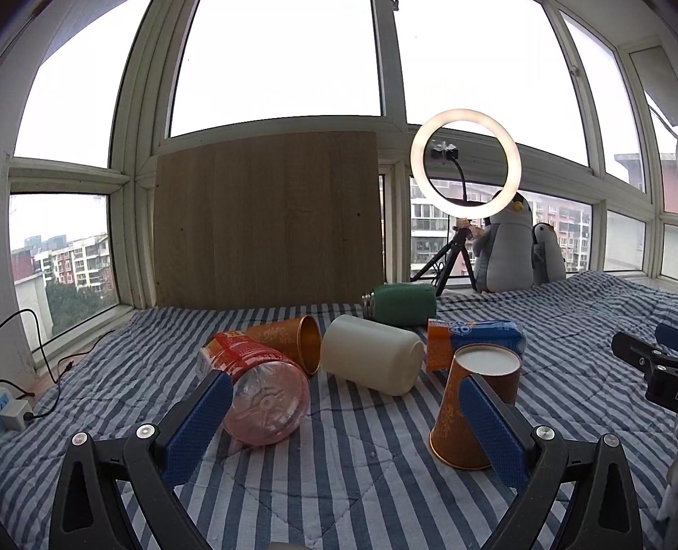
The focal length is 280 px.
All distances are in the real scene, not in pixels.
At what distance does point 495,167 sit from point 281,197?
568 mm

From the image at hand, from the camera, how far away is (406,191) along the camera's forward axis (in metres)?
0.662

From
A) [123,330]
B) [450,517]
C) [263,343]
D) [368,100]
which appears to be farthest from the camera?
[368,100]

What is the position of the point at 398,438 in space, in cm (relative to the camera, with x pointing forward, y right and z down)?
(20.5, 5.1, 14.1)

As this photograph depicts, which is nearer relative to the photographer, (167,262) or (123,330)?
(123,330)

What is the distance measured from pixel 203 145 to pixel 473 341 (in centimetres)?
71.2

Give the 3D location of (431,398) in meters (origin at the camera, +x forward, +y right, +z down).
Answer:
(0.260, 0.098, 0.130)

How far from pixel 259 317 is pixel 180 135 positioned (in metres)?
0.538

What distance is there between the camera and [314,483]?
6.30 inches

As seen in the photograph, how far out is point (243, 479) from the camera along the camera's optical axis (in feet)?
0.519

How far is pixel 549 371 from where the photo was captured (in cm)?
26.4

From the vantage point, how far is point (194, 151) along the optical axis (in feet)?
1.835

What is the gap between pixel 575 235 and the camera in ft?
2.497

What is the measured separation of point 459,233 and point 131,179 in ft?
2.857

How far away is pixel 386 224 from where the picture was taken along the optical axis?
707 mm

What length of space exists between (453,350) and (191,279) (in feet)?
1.857

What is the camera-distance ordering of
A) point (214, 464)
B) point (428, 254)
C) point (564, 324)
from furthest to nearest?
point (428, 254), point (564, 324), point (214, 464)

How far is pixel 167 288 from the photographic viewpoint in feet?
1.899

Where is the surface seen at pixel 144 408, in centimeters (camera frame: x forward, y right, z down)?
(22.4, -21.9, 14.5)

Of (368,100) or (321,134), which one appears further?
(368,100)

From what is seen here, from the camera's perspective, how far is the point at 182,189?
0.564 metres

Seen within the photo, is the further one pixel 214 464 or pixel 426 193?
pixel 426 193

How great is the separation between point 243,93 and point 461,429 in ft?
2.678
